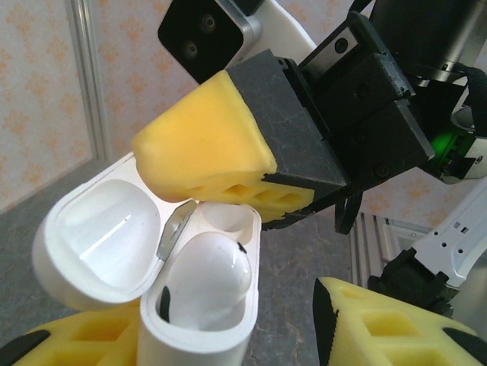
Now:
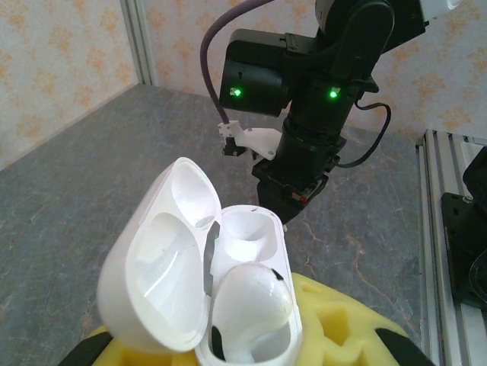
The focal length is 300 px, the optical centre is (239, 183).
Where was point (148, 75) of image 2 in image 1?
[102, 151]
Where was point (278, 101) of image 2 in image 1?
moved
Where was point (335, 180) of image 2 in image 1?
[277, 264]
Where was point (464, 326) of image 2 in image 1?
out of view
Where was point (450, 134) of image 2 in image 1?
[374, 216]
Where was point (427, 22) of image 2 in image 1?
moved
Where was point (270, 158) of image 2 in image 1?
moved
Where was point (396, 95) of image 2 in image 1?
hidden
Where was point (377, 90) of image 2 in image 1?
moved
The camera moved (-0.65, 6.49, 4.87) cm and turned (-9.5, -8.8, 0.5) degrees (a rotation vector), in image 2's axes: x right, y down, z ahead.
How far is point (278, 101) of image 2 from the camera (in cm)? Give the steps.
Match in image 1: it moved, so can't triangulate
Depth ~ 26.6 cm
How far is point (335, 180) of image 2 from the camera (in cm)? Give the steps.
Match in image 1: (277, 264)
Lens distortion: small
With the camera's turn undone = (277, 264) rotated by (9.5, 8.8, -0.5) degrees = (324, 214)
Disparity in y = 214 - 180 = 34 px
Pixels from centre = 214 - 183 = 31 px
Depth = (focal length * move down - pixels from centre * move ahead) / disparity = (300 * 6.49 - 31 * 4.87) / 34 = (1947 - 150.97) / 34 = 1796.03 / 34 = 52.8 cm
